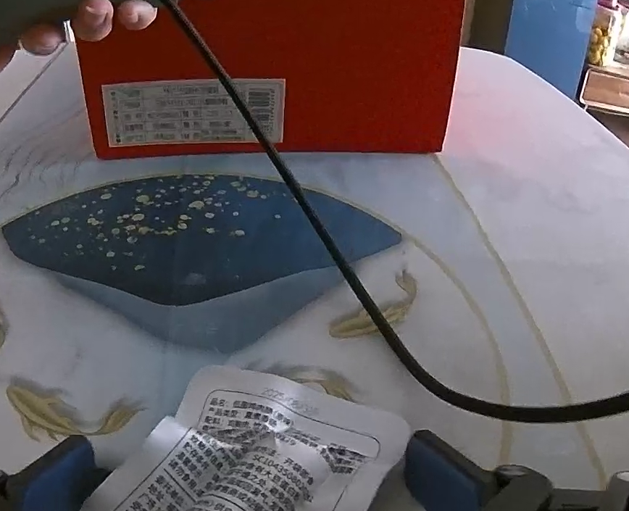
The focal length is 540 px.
closer: the table at [582, 236] or the silver sachet at [248, 497]	The silver sachet.
nearer the camera, the spot at pixel [525, 202] or the spot at pixel [513, 277]	The spot at pixel [513, 277].
distance camera to the spot at pixel [498, 271]	231 mm.
farther one between the spot at pixel [93, 295] and the spot at pixel [301, 226]	The spot at pixel [301, 226].
